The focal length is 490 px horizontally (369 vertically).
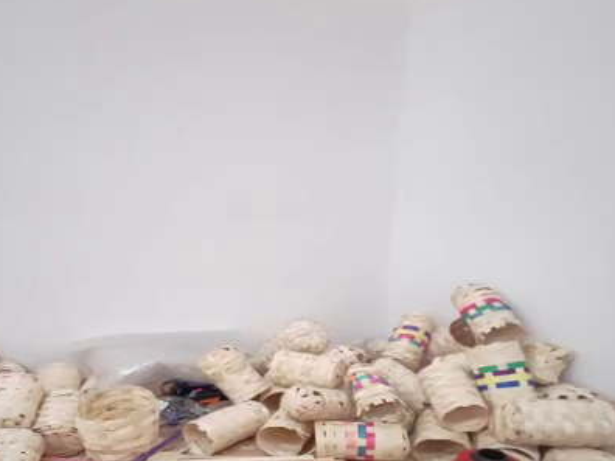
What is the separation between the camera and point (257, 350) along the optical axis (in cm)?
81.2

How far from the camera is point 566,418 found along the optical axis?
490 millimetres

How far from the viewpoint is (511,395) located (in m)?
0.56

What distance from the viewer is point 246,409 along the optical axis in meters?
0.59

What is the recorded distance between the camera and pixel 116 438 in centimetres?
48.6

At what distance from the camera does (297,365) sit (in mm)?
651

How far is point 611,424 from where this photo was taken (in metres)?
0.49
